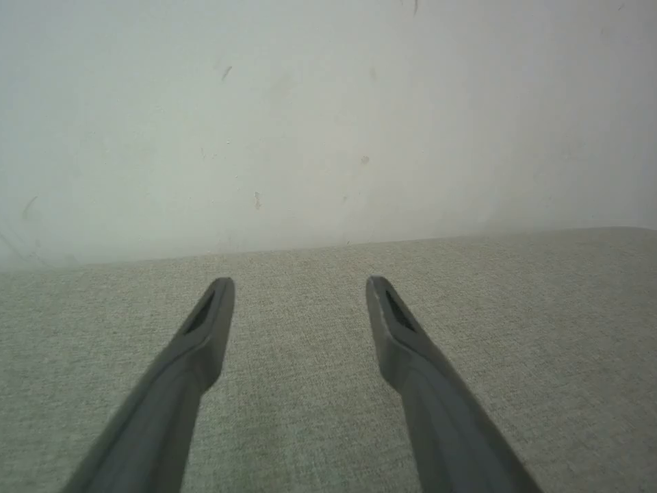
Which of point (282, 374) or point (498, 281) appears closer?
point (282, 374)

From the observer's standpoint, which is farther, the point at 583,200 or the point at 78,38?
the point at 583,200

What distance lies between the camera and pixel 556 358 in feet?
0.64

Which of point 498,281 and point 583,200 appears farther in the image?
point 583,200

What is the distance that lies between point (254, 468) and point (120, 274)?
0.641ft

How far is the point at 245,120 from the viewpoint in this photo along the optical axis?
0.33 meters

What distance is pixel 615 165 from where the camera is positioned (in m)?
0.55

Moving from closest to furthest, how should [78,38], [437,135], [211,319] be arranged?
[211,319]
[78,38]
[437,135]

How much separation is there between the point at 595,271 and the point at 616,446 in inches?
7.01

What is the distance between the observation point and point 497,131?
43.9cm

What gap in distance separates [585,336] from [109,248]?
0.43 m

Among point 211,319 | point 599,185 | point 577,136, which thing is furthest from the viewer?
point 599,185

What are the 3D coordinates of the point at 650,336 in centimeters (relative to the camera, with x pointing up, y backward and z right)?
(-5.7, -21.4, 20.3)

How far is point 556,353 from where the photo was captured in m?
0.20

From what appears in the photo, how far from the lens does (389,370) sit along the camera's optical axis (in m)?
0.08

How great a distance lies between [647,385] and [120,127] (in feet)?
1.40

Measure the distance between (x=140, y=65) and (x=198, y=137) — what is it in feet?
0.25

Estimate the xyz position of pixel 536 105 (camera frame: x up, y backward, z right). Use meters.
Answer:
(0.183, -0.438, 0.270)

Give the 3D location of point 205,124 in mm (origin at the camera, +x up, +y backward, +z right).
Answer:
(121, -322, -121)

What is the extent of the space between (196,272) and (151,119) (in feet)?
0.53

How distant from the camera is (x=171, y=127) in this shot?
0.31 meters

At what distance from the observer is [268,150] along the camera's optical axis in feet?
1.17

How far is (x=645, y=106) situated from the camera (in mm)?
506
